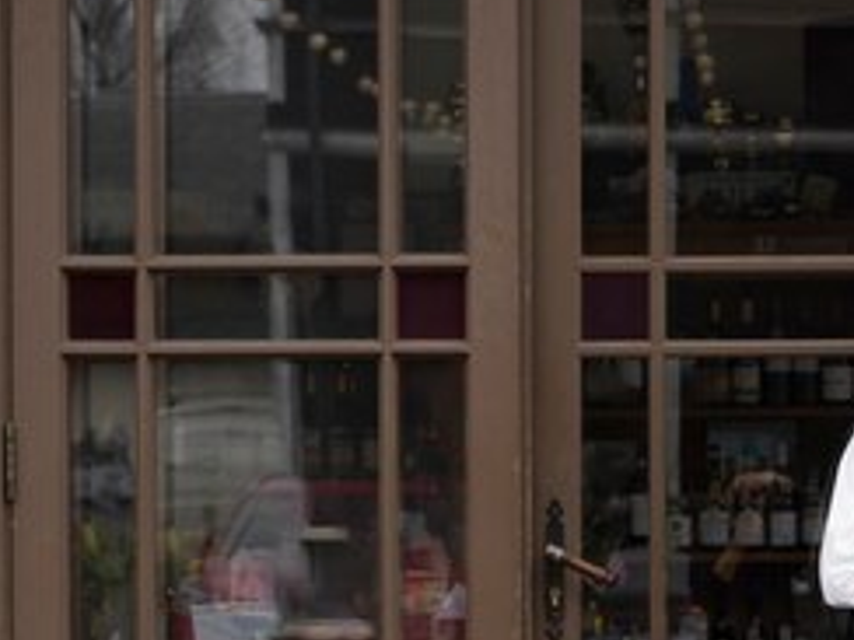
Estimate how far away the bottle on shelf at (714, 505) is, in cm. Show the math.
Edge pixels: (718, 468), (710, 551)
Actual span ≈ 16.6 cm
Apparent span = √((718 − 710)² + (551 − 468)²) = 83 px
Focal length ≈ 2570 px
Depth = focal length × actual span ÷ apparent span = 2570 × 16.6 ÷ 83 = 514.0 cm
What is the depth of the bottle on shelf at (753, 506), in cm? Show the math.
Edge pixels: (752, 472), (748, 549)
Actual span ≈ 15.5 cm
Apparent span = √((752 − 748)² + (549 − 472)²) = 77 px
Depth = focal length × actual span ÷ apparent span = 2570 × 15.5 ÷ 77 = 517.3 cm
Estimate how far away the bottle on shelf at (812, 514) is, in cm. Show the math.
Edge pixels: (816, 478), (806, 549)
Actual span ≈ 14.4 cm
Apparent span = √((816 − 806)² + (549 − 478)²) = 72 px
Depth = focal length × actual span ÷ apparent span = 2570 × 14.4 ÷ 72 = 514.0 cm
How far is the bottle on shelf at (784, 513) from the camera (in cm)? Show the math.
Edge pixels: (784, 487), (784, 547)
Actual span ≈ 12.1 cm
Apparent span = 547 − 487 = 60 px
Depth = focal length × actual span ÷ apparent span = 2570 × 12.1 ÷ 60 = 518.3 cm
